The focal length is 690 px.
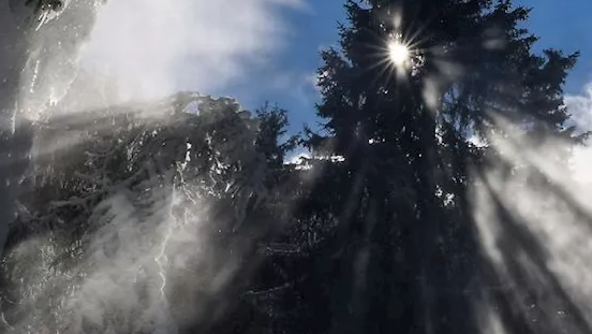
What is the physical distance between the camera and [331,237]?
10758 mm

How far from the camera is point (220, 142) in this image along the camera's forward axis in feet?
21.3

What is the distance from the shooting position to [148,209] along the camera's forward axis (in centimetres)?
590

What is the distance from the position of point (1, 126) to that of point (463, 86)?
9886 millimetres

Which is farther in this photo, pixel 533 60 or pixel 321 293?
pixel 533 60

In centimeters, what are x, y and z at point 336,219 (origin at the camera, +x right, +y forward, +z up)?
(68, 1107, -84)

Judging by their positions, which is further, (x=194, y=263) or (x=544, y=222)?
(x=544, y=222)

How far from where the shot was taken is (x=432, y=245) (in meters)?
10.6

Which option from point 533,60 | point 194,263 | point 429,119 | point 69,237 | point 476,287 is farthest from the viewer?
point 533,60

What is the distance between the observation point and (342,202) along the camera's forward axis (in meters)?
11.2

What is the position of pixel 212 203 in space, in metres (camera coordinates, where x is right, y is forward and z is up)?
(-0.78, 7.32, -0.38)

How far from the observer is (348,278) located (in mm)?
10185

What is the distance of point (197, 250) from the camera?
8473 mm

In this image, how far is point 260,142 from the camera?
856 centimetres

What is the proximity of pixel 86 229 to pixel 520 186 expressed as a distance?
28.2 feet

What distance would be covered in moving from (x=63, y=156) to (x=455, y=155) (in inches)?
292

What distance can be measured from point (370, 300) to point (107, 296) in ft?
17.0

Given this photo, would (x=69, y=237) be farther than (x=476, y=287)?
No

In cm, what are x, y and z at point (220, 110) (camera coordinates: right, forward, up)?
(-62, 647, 50)

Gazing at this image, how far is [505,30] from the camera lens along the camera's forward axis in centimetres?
1394

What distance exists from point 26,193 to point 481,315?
6.30 m

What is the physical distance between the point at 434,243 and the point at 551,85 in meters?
8.67

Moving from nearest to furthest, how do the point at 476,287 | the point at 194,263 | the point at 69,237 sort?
the point at 69,237
the point at 194,263
the point at 476,287
